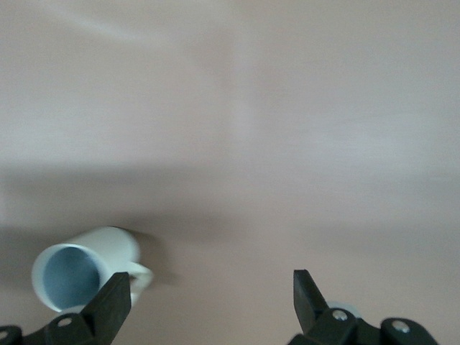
[request] From the wrist camera, does the cup at (72, 269) show up left or right of the gripper?
[reply] Left.
[request] Tell me how far into the scene the cup at (72, 269) sits, measured from the camera. Roughly is fine.
[reply] Roughly 34 cm.
